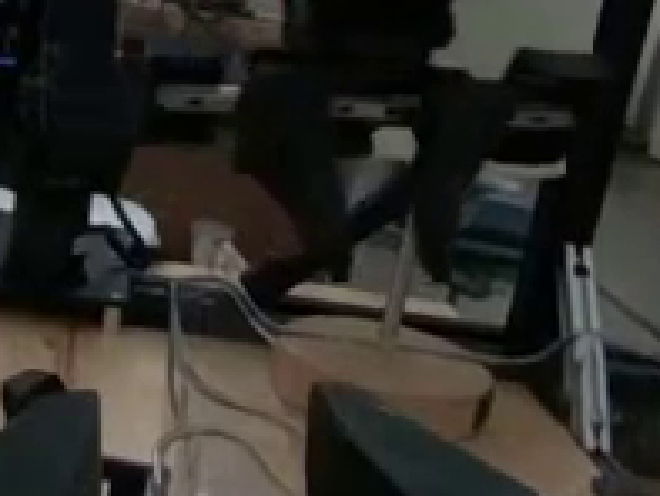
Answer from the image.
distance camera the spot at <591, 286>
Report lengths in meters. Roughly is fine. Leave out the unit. 0.76
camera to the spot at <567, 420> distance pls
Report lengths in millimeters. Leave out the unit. 731
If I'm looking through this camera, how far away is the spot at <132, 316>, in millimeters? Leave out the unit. 754
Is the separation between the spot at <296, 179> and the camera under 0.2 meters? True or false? False.
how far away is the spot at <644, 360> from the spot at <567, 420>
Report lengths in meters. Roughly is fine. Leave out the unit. 0.11
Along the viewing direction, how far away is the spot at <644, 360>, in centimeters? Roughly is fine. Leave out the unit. 81
